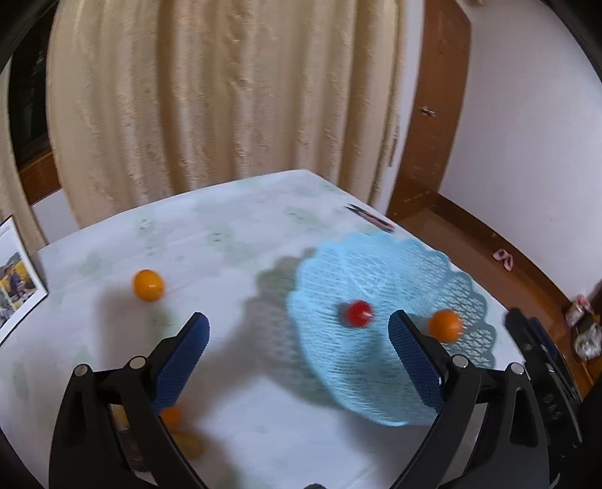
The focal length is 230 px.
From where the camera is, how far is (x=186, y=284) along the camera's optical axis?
25.4 cm

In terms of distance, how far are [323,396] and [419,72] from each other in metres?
1.579

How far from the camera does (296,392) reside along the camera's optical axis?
17.3 centimetres

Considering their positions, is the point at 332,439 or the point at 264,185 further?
the point at 264,185

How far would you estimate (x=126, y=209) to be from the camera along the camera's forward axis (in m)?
0.494

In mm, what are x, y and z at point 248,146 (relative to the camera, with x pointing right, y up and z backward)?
(-136, 276, -577)

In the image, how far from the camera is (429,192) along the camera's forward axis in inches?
76.75

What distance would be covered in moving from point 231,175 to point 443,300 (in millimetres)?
609

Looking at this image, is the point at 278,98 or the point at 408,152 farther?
the point at 408,152

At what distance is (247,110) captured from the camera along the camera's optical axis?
50.9cm

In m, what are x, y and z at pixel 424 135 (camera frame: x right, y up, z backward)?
(0.925, 0.820, -1.358)

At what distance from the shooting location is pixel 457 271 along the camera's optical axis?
22.7 cm

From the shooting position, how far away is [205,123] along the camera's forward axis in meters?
0.555

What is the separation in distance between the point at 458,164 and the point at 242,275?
242.9 cm

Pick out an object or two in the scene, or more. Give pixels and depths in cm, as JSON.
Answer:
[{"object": "table", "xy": [233, 241], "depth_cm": 32.4}, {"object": "red fruit", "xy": [358, 313], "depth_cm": 21.4}]

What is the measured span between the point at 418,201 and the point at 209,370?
215.5 centimetres

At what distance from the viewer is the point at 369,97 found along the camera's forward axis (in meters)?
0.694
